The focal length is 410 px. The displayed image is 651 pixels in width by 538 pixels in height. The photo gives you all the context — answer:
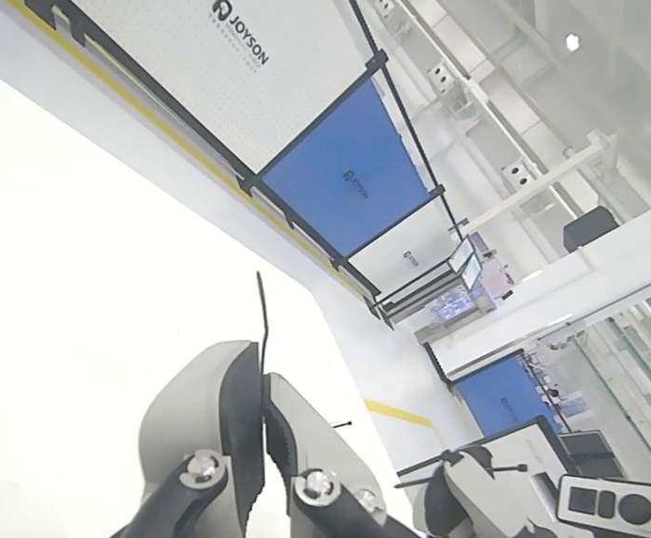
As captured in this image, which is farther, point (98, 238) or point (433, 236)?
point (433, 236)

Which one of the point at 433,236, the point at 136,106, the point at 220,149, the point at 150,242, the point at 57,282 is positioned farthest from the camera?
the point at 433,236

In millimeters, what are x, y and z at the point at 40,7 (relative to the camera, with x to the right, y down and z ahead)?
(-985, -871, 1493)

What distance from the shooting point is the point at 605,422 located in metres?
4.10

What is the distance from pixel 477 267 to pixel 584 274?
0.69 m

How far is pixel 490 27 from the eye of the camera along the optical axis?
16.381 ft

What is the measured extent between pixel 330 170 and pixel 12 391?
2372 mm

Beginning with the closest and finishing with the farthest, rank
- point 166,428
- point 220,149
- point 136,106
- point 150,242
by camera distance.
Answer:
point 166,428 → point 150,242 → point 136,106 → point 220,149

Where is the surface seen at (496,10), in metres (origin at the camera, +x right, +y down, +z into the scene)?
(1.550, -2.370, 5.002)

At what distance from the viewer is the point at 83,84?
1529 mm

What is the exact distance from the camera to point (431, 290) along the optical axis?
373.7 cm

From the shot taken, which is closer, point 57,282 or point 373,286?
point 57,282

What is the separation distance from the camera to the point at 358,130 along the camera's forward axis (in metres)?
2.37

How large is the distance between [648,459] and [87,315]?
16.686 feet

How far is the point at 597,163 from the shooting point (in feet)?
14.38

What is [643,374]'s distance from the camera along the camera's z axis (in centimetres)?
428.1

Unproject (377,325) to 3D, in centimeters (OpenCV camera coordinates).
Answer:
(40.9, 50.7, 355.3)

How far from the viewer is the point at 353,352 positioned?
8.690 feet

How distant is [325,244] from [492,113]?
8.888ft

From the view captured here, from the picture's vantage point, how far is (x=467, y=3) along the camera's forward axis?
507.5 centimetres

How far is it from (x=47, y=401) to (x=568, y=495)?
330 mm

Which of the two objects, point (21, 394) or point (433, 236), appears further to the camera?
point (433, 236)

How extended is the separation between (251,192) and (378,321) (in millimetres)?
1721
